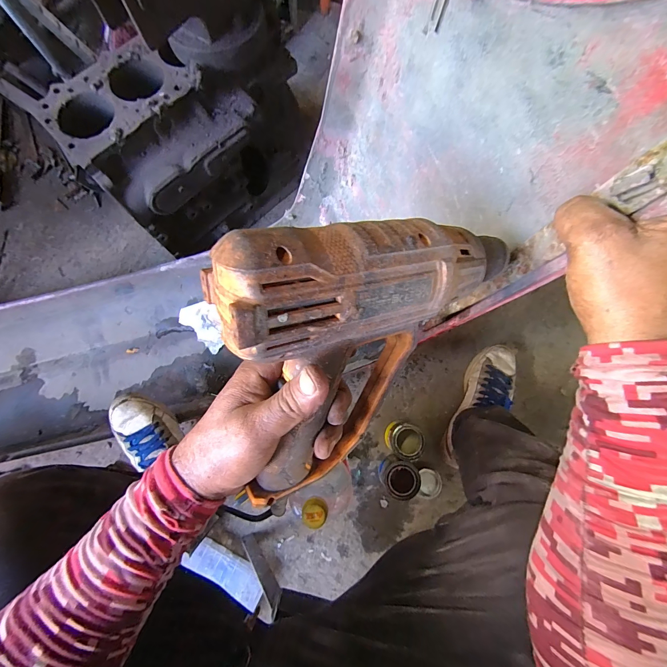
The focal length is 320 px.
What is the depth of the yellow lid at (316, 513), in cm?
37.4
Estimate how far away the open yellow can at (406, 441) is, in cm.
67.3
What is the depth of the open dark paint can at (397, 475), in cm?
66.0
